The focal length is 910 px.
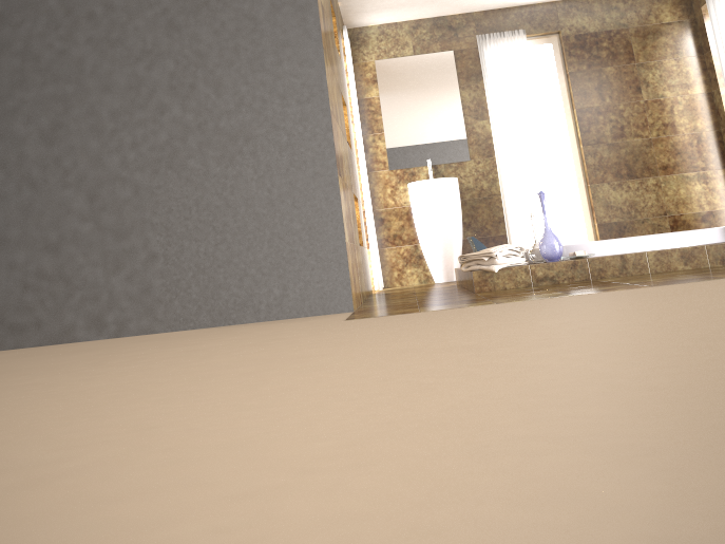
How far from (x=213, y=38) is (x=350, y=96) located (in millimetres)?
3674

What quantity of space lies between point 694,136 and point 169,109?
18.1 feet

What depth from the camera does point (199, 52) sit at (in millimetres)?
4972

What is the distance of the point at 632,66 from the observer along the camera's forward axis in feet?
28.3

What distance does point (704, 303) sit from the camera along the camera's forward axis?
9.73ft

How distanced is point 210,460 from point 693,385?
722 millimetres

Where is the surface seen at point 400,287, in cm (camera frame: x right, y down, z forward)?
(33, 12, 838)

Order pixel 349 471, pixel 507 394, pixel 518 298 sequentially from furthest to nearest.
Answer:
pixel 518 298, pixel 507 394, pixel 349 471

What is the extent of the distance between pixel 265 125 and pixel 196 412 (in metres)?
3.35

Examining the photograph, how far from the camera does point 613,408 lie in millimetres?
1362

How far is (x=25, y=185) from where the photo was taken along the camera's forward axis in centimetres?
503

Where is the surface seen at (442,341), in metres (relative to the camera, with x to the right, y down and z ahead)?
(0.22, 0.18, 2.66)

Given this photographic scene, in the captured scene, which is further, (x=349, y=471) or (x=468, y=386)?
(x=468, y=386)

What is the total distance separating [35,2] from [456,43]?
469 centimetres

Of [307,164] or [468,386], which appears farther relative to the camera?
[307,164]

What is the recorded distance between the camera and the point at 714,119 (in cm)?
860

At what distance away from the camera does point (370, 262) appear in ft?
28.1

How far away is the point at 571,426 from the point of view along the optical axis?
49.9 inches

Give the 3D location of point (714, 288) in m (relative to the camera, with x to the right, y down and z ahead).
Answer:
(1.30, 0.05, 3.59)

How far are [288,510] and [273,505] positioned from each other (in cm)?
3

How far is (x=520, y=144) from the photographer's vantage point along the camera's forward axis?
866 centimetres

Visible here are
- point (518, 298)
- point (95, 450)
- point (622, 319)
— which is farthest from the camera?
point (518, 298)

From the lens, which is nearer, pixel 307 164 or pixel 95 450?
pixel 95 450
